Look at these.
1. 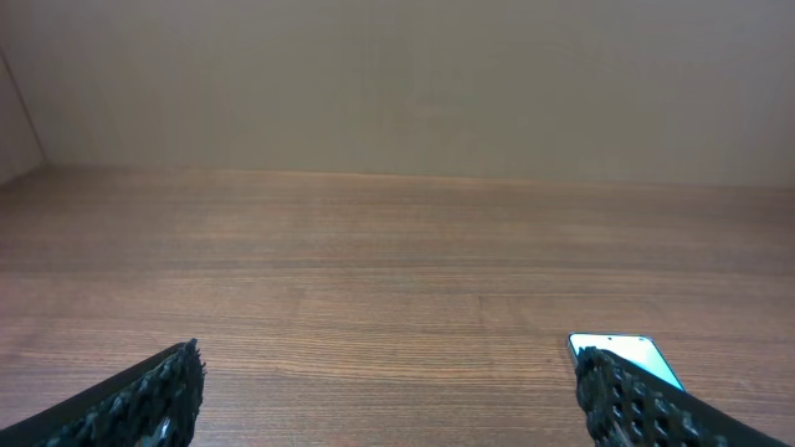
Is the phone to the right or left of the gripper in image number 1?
Right
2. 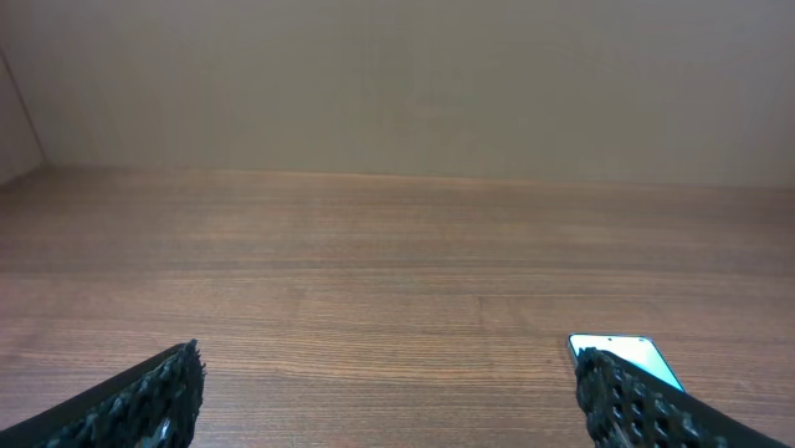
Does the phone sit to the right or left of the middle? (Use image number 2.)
Right
